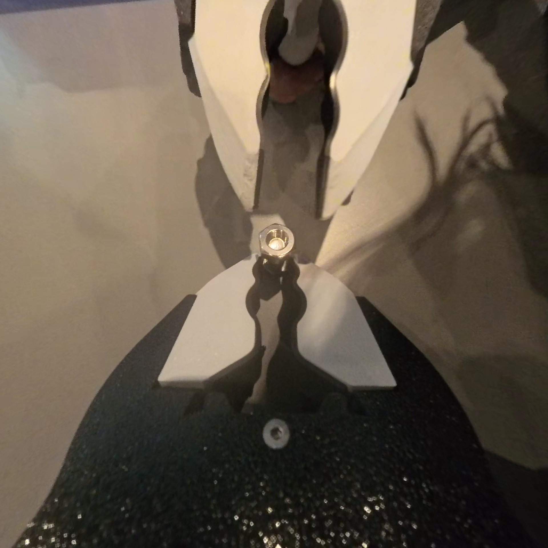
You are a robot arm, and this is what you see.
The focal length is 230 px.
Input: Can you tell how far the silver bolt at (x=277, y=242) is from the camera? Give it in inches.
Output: 4.6in
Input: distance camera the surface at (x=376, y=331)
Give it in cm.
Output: 7.9cm
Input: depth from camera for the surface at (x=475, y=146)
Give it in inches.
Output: 6.5in
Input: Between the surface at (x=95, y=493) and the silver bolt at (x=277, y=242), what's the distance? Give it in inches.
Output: 3.9in
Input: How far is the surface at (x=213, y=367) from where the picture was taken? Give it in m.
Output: 0.067m
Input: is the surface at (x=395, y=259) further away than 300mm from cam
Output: no
